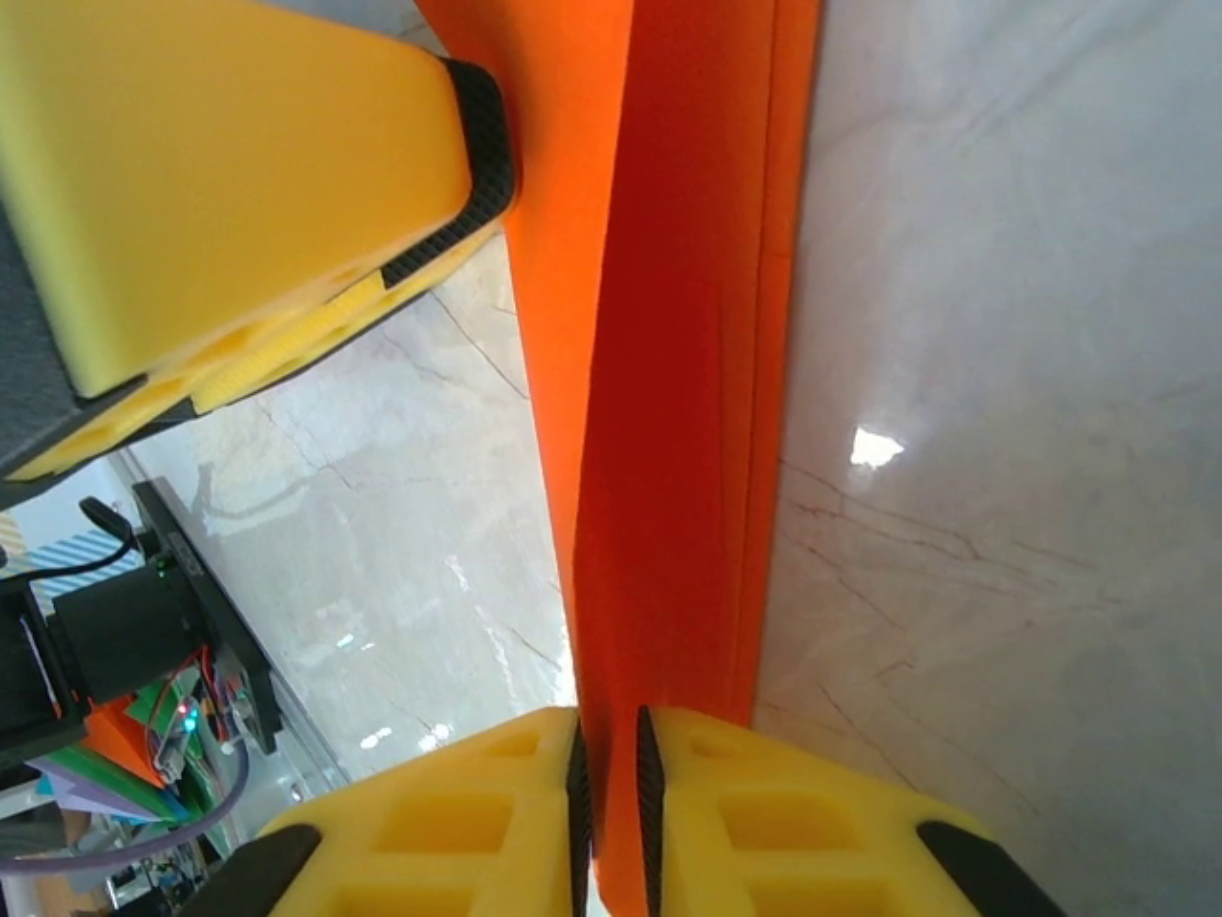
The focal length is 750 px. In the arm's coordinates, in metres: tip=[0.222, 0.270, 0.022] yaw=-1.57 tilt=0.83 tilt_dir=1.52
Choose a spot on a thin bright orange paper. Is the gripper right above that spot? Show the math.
Thin bright orange paper: pixel (659, 109)
Going straight down, the gripper lands at: (613, 744)
Gap right in the image ≈ -0.001 m
Gap up in the image ≈ 0.071 m
Image right, in the arm's axes = (cos(yaw), sin(yaw)) = (cos(-1.57), sin(-1.57)) = (0.001, -1.000)
Image up, in the arm's axes = (-sin(yaw), cos(yaw)) = (1.000, 0.001)
Move = gap right × image right + gap up × image up = -0.001 × (0.001, -1.000) + 0.071 × (1.000, 0.001) = (0.071, 0.001) m
Target = tip + move = (0.222, 0.270) + (0.071, 0.001) = (0.293, 0.271) m
Length of the move = √(0.071² + 0.001²) = 0.071 m
Lined up (within 0.02 m)? 0.071 ≥ 0.02, so no
